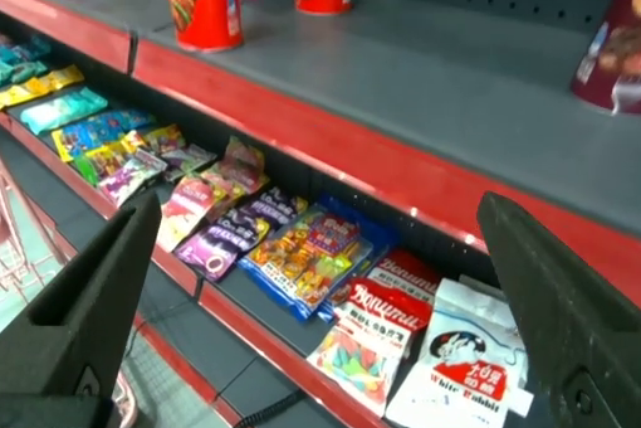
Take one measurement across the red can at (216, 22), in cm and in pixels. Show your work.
Real size ~ 5.8 cm
Edges: (175, 22), (240, 22)
Size in the image = 240 - 175 = 65 px
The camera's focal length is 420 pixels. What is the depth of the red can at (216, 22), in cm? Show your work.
Distance = focal length * real size / size in the image = 420 * 5.8 / 65 = 37.5 cm
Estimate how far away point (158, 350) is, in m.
1.046
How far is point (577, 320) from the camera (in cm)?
8.1
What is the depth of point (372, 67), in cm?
36.3
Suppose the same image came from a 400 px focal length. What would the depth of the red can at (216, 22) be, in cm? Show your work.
Distance = focal length * real size / size in the image = 400 * 5.8 / 65 = 35.7 cm
